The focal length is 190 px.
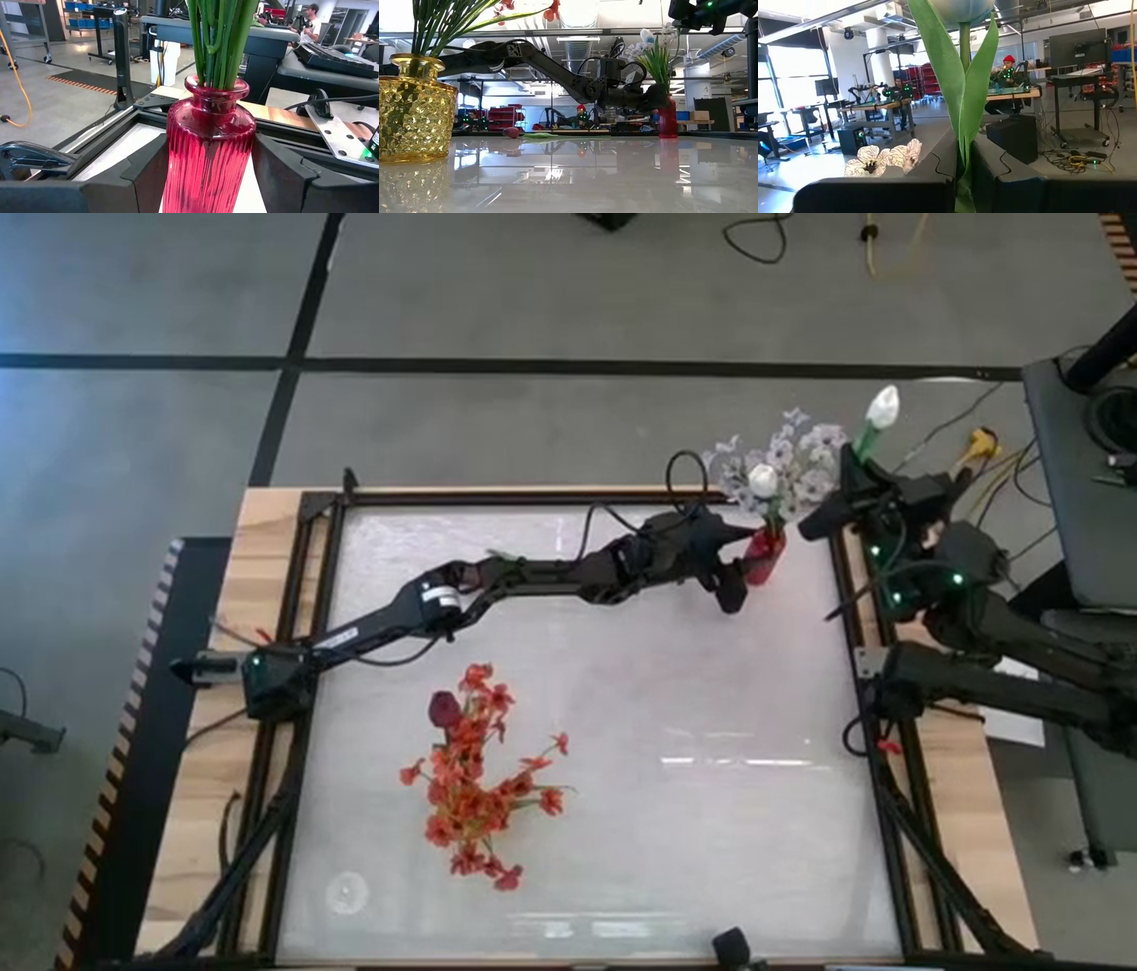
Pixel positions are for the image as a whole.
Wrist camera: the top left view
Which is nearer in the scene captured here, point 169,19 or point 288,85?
point 288,85

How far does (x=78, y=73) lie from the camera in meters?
2.856

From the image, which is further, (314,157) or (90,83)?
(90,83)

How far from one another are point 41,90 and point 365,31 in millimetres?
6070

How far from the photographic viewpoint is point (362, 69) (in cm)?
45.1

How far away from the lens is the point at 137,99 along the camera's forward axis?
2.334 metres

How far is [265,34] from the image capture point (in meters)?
0.480

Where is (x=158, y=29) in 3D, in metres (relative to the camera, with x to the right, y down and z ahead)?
(-0.101, -0.247, 0.597)

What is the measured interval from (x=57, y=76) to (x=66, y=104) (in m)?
0.983

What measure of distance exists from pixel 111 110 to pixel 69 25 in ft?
13.294

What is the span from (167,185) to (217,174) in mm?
34

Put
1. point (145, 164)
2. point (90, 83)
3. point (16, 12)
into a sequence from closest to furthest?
point (145, 164)
point (90, 83)
point (16, 12)

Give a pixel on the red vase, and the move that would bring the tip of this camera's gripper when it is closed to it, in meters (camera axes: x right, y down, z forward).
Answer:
(210, 150), offset (0.000, 0.002, -0.014)

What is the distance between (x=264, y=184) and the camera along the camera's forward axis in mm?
86

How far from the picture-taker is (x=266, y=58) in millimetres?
507

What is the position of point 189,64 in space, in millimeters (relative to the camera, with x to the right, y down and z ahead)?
(-39, -848, 3737)

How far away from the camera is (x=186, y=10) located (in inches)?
25.22

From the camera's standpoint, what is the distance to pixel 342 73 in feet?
1.528
